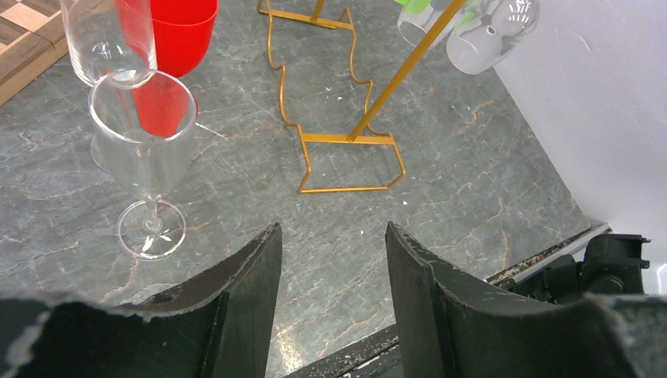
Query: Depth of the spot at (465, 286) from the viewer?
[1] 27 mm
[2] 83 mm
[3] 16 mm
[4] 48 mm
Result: 2
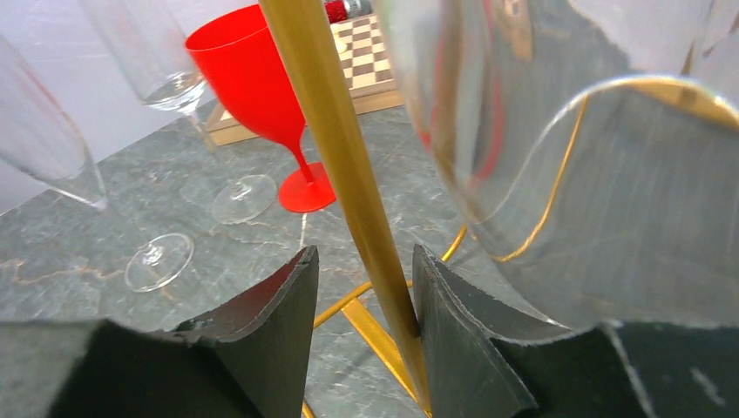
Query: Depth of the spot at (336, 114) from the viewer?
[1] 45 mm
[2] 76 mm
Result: 2
